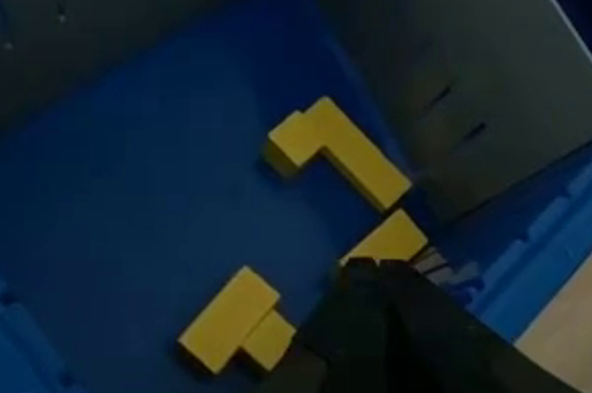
> Quick check: width of the yellow block located at (215, 335)? (in inches) No need to be exact. Answer in JSON.
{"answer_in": 1}
> Tell me the distance from the camera to the yellow block located at (215, 335). (in inches) No need to be exact. Answer in JSON.
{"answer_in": 15}
